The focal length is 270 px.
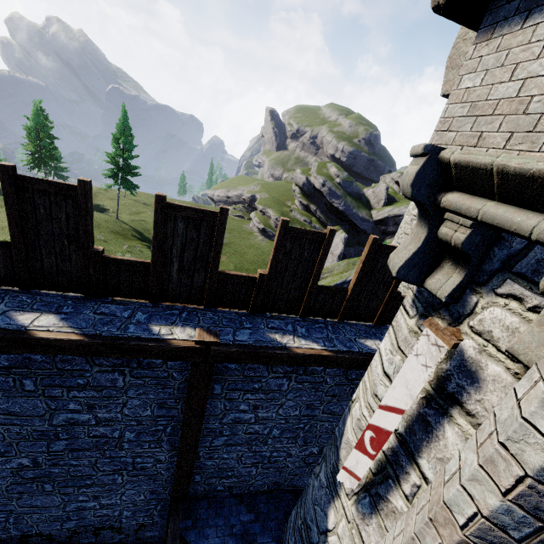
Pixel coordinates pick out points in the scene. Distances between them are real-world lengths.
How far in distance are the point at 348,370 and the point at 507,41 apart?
514 centimetres

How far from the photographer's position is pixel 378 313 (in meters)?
6.30

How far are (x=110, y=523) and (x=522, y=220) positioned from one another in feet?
32.3

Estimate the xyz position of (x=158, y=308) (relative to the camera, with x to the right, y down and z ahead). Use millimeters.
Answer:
(-2092, 682, 5016)

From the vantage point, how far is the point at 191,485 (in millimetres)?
6500

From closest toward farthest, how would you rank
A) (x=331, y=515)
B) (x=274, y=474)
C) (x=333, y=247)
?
1. (x=331, y=515)
2. (x=274, y=474)
3. (x=333, y=247)

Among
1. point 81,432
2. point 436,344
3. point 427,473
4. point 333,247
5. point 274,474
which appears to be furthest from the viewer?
point 333,247

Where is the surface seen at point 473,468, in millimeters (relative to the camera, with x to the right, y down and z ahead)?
(1415, 1385, 1915)

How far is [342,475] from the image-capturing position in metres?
3.87

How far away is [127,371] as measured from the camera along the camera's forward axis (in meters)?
4.58

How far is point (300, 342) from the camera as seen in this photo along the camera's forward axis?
5.13m

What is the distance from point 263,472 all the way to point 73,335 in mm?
5606

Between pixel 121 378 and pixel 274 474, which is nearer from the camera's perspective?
pixel 121 378

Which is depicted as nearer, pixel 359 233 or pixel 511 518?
pixel 511 518

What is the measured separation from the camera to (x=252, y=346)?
477 cm

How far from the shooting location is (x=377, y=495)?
354 centimetres

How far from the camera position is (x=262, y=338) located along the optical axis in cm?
497

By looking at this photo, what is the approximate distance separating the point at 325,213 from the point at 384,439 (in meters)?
52.3

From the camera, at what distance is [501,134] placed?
214 centimetres

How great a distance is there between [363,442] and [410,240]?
265cm

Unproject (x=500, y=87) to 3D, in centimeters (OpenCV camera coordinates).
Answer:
(185, -149, 220)

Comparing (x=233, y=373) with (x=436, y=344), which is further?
(x=233, y=373)

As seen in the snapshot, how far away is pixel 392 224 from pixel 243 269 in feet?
88.4
